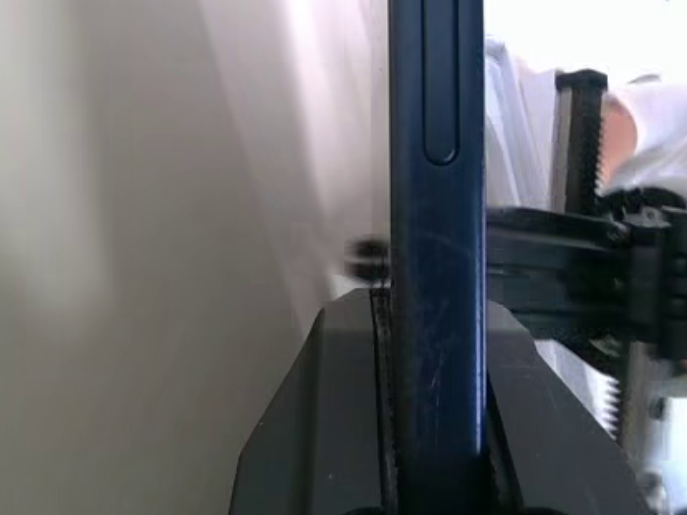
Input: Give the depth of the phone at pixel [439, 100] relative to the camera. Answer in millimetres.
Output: 63 mm.
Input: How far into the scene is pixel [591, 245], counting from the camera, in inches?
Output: 6.3 in.
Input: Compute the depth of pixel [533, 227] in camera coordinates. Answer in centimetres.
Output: 15.3 cm.
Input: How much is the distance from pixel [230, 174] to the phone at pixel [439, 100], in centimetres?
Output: 7.0 cm.
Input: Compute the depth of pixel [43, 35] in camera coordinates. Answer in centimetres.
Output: 9.4 cm.
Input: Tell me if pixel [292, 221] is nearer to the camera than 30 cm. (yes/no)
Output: Yes.
